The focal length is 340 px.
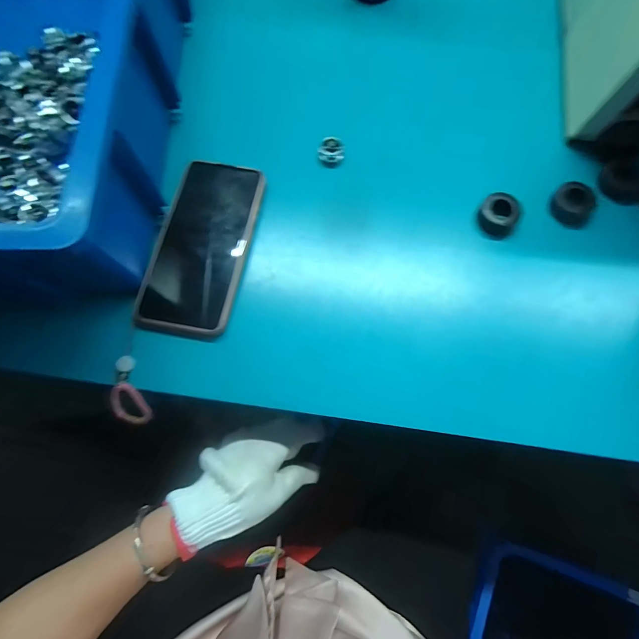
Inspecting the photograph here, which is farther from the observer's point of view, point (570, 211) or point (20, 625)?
point (570, 211)

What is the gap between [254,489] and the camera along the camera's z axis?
0.984ft

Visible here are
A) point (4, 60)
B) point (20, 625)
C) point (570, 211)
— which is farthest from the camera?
point (4, 60)

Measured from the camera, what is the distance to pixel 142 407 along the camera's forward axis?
29.6 centimetres

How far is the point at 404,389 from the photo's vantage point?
1.044ft

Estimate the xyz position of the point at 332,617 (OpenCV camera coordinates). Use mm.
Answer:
(12, 273, 304)

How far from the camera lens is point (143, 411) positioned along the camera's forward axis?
0.978ft

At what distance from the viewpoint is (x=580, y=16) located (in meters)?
0.38

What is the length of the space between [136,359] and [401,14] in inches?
20.66

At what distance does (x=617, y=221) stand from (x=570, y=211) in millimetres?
48

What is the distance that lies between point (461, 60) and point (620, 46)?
6.76 inches

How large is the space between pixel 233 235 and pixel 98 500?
0.80 m

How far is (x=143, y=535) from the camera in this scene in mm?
286

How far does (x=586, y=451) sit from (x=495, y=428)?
0.226ft

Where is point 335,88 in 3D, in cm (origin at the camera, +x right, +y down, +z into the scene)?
(2.1, -29.1, 44.9)

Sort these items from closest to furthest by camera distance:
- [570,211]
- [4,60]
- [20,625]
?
[20,625] < [570,211] < [4,60]

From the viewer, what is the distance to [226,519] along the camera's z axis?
292 mm

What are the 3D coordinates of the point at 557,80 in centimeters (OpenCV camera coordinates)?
(26.4, -26.4, 38.4)

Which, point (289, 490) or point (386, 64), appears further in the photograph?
point (386, 64)

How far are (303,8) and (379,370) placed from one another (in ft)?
1.56

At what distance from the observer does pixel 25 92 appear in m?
0.38

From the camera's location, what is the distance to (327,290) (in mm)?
320

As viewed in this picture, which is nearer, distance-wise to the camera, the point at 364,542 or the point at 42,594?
the point at 42,594
